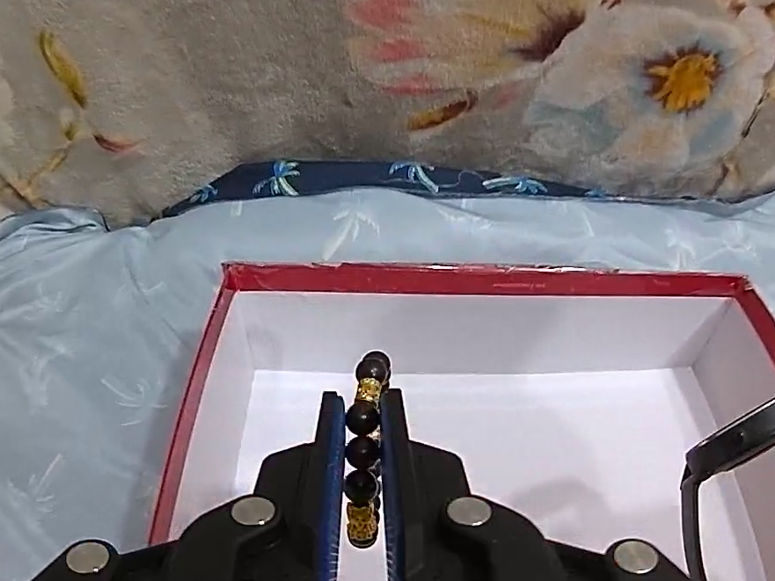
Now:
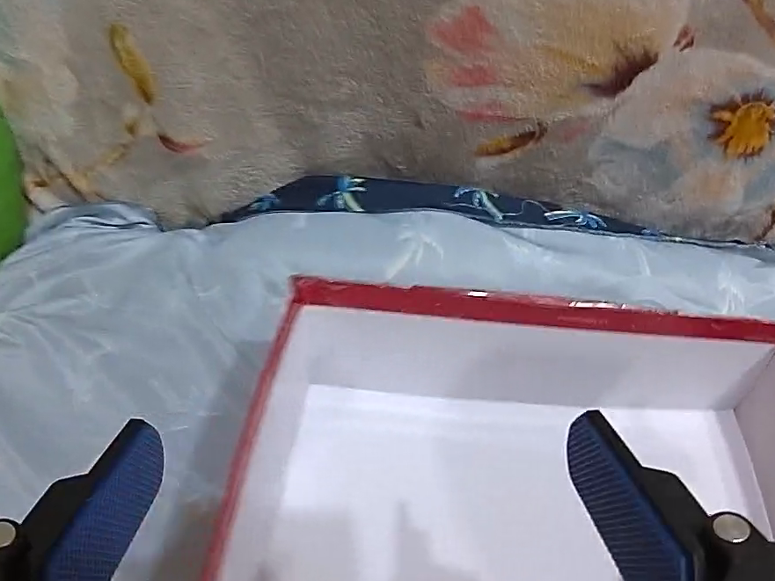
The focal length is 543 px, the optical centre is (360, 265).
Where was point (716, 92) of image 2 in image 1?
[649, 48]
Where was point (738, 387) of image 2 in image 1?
[693, 343]
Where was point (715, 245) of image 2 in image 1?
[663, 202]
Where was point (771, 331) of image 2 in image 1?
[721, 285]
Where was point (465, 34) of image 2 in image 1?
[384, 10]
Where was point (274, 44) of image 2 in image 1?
[196, 37]
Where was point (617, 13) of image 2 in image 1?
out of view
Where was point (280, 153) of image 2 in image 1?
[214, 144]
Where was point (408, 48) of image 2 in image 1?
[328, 29]
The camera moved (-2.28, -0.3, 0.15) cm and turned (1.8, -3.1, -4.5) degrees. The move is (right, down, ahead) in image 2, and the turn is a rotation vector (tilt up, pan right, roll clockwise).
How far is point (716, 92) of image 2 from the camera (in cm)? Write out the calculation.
In image 1: (649, 48)
Lens distortion: too large to triangulate
Estimated depth ≈ 32.8 cm
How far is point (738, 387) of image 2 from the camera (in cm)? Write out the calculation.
In image 1: (693, 343)
Lens distortion: too large to triangulate
Estimated depth ≈ 30.9 cm
